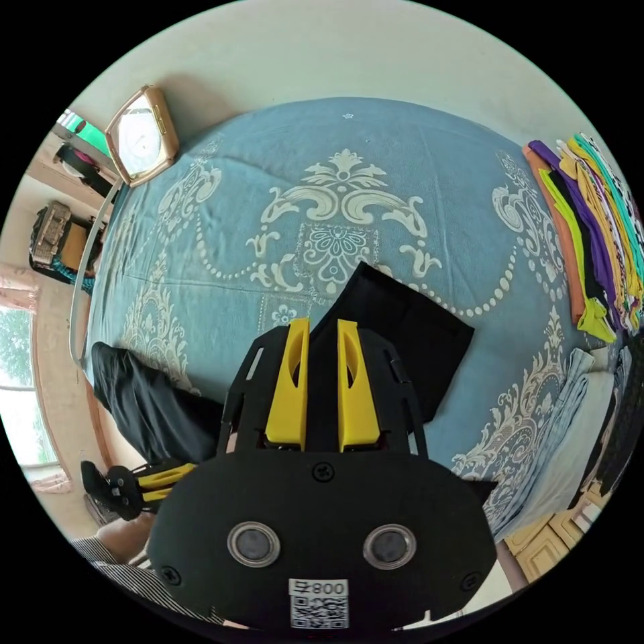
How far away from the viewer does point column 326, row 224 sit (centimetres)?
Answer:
23.0 centimetres
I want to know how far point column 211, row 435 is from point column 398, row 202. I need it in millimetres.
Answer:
425 millimetres
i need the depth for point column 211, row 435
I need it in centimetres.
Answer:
21.9 centimetres
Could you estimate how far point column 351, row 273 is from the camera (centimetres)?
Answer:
22.0 centimetres
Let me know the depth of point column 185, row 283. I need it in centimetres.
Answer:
26.7 centimetres
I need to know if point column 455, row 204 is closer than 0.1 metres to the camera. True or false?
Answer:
False
